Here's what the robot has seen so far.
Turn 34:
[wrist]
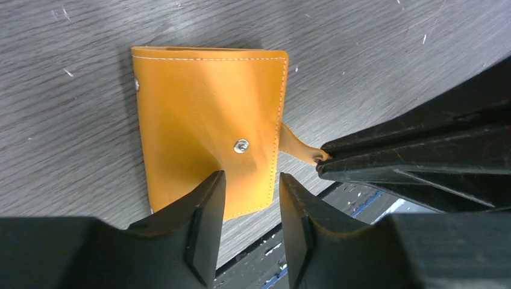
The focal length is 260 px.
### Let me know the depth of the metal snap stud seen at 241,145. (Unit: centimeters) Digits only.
14.5

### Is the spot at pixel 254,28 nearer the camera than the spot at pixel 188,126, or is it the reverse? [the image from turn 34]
spot at pixel 188,126

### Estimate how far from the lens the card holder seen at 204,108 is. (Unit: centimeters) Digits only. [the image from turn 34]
12.6

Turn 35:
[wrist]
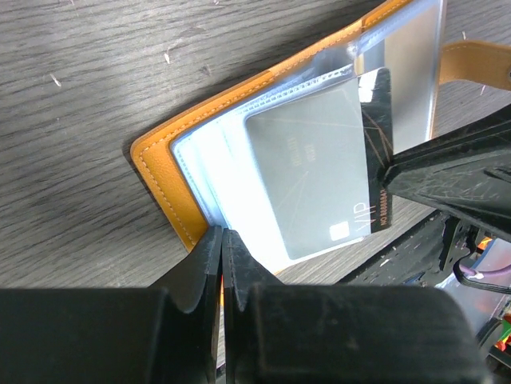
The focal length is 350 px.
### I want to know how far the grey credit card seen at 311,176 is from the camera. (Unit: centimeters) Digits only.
14.4

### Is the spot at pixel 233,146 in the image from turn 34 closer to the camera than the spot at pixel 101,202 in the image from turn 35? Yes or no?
no

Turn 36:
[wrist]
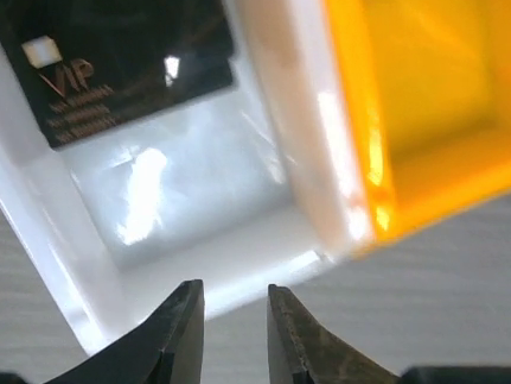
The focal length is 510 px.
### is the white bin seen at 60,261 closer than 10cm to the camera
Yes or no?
no

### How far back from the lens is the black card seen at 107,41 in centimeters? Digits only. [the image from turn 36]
20.7

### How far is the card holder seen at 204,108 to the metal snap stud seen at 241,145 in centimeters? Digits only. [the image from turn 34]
3.1

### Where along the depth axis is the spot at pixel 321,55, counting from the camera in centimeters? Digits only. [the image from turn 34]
18.3

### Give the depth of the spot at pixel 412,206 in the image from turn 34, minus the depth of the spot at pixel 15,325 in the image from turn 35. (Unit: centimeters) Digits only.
37.1

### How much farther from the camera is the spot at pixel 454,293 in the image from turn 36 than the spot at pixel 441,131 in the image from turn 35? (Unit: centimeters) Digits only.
8.1

